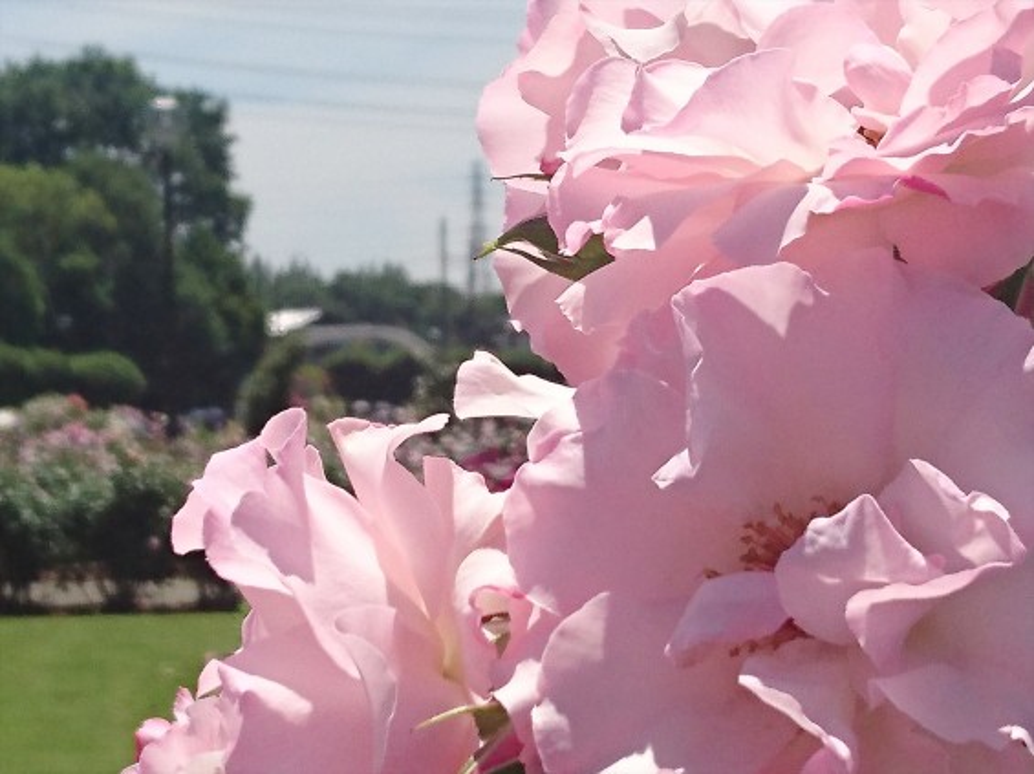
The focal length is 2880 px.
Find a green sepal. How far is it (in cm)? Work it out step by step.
Position in the image: (549, 249)
Edges: (485, 244), (610, 262)
Size in the image = √((610 − 485)² + (262 − 244)²) = 126 px
Real size ≈ 2.5 cm
Depth = focal length × real size / size in the image = 2880 × 2.5 / 126 = 57.1 cm
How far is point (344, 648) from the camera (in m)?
0.564
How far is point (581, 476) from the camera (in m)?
0.562
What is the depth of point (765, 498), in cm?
56.2
